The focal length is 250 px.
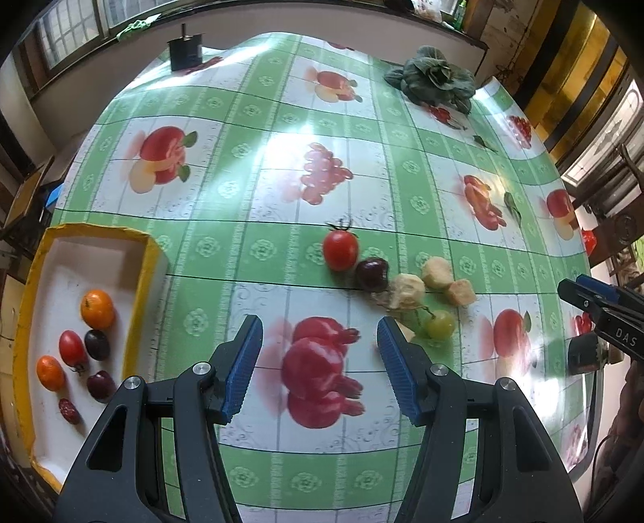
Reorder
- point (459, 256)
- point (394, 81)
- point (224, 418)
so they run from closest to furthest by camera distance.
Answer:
point (224, 418) → point (459, 256) → point (394, 81)

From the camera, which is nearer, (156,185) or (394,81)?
(156,185)

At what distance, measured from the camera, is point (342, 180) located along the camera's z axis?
0.253 metres

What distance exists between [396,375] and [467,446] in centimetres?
18.0

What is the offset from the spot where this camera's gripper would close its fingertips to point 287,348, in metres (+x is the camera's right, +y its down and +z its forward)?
(-0.024, 0.031, 0.052)

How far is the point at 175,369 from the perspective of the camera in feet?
0.537

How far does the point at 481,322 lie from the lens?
20.3 cm

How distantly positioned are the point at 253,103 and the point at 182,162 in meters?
0.127

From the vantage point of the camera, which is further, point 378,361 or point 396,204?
point 396,204

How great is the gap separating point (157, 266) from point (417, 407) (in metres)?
0.205

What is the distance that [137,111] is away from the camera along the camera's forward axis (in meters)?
0.222

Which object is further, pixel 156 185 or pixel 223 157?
pixel 223 157

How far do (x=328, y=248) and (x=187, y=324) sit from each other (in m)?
0.133

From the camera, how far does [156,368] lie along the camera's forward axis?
0.161m

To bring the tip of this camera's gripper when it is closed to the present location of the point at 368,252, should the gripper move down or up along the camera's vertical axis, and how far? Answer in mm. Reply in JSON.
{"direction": "up", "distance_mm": 44}

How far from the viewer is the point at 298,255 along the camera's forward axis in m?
0.214

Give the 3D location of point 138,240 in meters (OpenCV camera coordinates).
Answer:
(-0.149, -0.018, 0.165)

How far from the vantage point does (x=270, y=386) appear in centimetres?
16.8

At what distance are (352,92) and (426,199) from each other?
0.232 m

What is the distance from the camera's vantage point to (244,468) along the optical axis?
0.136m

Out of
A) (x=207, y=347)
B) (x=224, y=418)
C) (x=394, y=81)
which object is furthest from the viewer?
(x=394, y=81)

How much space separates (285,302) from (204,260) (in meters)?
0.083

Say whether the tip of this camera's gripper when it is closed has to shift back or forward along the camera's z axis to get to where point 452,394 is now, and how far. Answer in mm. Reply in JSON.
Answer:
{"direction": "back", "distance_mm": 69}

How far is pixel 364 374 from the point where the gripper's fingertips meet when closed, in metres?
0.080

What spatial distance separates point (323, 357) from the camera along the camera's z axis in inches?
7.15

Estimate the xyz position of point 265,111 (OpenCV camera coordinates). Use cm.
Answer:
(-7.2, -20.1, 28.0)

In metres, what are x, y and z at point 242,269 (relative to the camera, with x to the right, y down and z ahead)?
(-0.065, 0.006, 0.205)
